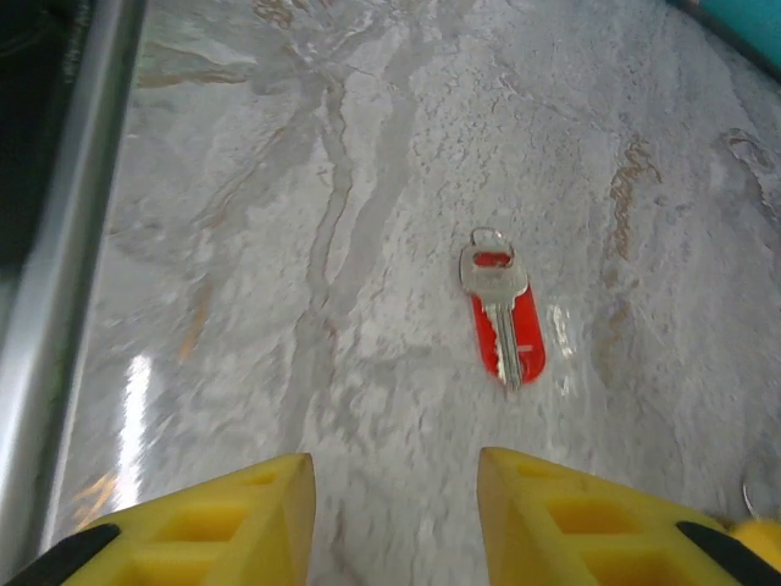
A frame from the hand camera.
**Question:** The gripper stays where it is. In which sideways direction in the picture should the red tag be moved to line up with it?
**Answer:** left

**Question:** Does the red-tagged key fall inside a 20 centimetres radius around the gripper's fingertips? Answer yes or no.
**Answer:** yes

